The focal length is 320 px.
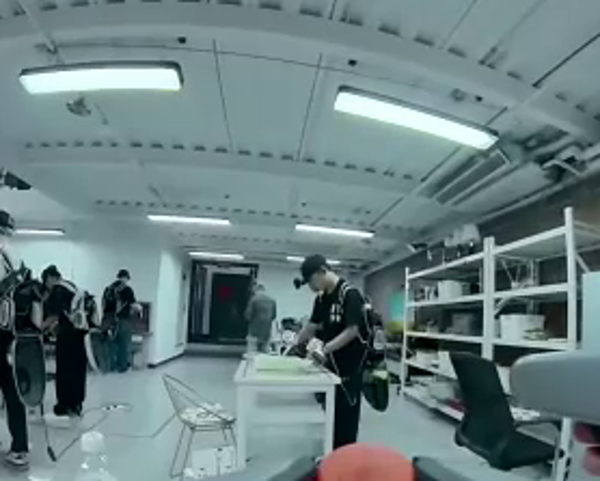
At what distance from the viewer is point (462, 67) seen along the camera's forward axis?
194.4 centimetres

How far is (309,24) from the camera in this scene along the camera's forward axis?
1874mm

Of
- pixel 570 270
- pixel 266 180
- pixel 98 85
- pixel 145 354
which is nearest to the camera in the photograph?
pixel 570 270

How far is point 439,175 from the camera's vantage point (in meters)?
3.585

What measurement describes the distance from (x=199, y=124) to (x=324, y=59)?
148.5 cm

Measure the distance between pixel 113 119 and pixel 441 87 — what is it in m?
2.999

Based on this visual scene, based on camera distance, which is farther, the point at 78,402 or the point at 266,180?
the point at 266,180

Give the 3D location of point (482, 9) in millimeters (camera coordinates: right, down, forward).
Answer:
(976, -1410, 1574)

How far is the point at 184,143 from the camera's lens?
3593 millimetres

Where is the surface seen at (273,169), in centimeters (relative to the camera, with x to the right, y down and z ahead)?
(-31.1, -80.6, 376.7)

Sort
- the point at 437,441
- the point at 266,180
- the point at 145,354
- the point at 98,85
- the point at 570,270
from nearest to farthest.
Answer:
the point at 570,270 → the point at 98,85 → the point at 437,441 → the point at 266,180 → the point at 145,354

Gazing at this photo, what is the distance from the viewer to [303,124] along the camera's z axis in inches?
121.66

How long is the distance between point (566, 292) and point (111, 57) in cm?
380.1

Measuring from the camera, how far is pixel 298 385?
1.698 m

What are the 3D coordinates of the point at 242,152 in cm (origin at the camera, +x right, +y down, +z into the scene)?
(-64.6, -99.3, 373.0)

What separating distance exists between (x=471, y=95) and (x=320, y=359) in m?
2.299

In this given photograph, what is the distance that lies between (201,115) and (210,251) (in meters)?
2.780

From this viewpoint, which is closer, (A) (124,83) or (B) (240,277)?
(A) (124,83)

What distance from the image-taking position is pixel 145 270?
5.383 metres

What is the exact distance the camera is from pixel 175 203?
5.376 metres

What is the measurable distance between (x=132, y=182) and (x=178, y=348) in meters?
2.809

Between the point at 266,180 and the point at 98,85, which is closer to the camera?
the point at 98,85

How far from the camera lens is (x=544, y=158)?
97.34 inches
